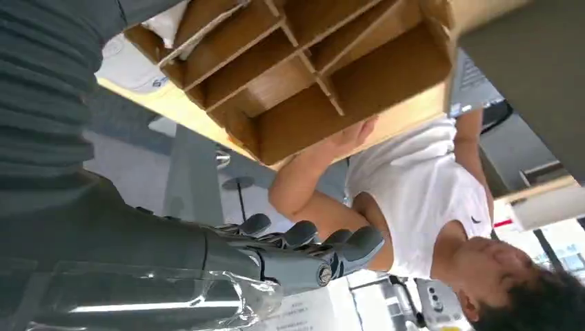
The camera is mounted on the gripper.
### If you measured straight from pixel (147, 162) to the box located at (290, 83) with a ruler, what would you get? Round it.
That's roughly 1.9 m.

